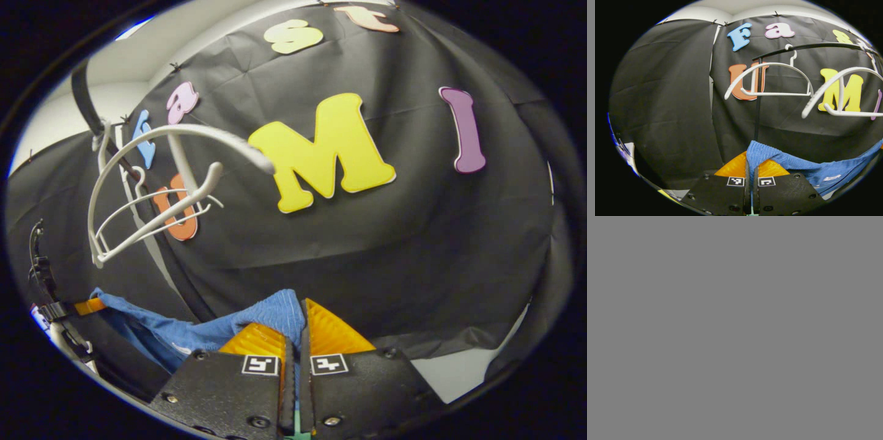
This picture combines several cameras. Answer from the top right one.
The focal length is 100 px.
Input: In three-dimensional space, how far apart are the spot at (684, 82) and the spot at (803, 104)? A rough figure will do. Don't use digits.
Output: Twenty-nine inches
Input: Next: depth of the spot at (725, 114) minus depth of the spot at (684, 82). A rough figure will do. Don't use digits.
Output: Eight inches
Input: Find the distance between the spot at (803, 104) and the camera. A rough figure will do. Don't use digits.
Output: Sixteen inches
